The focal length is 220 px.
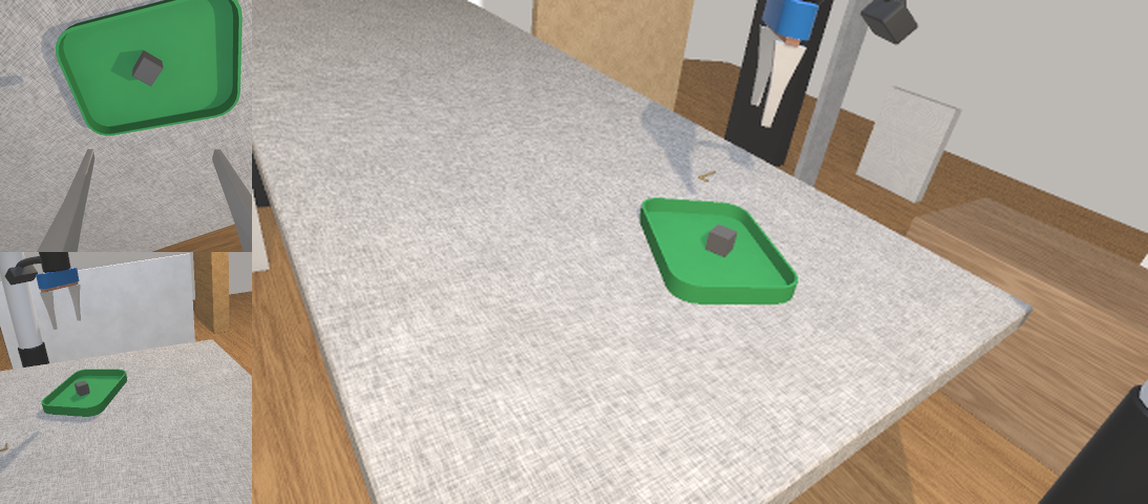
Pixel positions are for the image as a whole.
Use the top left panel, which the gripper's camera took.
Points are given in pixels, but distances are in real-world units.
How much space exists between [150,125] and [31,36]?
6.69 inches

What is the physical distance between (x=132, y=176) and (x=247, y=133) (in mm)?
186

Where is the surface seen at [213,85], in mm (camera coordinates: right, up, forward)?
(105, 48, 265)

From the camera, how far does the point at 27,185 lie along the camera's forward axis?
399 millimetres

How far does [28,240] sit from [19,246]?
0.134 ft

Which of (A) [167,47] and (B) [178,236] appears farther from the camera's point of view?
(B) [178,236]

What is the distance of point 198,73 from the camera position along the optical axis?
25.8 cm

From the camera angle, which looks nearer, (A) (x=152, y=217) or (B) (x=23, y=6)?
(B) (x=23, y=6)

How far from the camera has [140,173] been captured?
0.364 m

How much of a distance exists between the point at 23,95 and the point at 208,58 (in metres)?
0.230

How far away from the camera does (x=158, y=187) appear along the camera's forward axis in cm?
38.1

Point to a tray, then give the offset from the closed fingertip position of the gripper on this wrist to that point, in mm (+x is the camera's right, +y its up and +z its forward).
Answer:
(170,37), offset (32, 110, 111)

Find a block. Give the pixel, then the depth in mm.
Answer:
(147, 68), 233 mm

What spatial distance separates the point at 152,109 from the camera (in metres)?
0.289

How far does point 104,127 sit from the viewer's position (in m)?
0.306

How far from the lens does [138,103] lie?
0.286 metres

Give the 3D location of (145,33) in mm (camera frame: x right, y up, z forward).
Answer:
(21, 97, 237)

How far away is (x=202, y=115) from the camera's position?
0.276 meters
